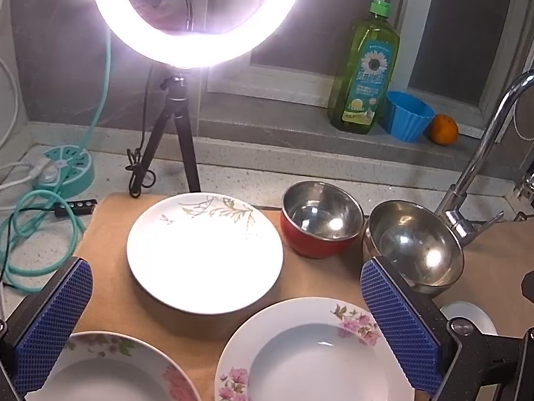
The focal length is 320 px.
### If the gripper is at the image centre, which way, left or right, must it move in the image to reach the tan cloth at (121,305)?
left

### Does the left side of the frame lie nearer to the chrome faucet than the right side does?
no

### Would lifting the large steel bowl at (405,234) straight up in the picture leave it on the right side of the image?
yes

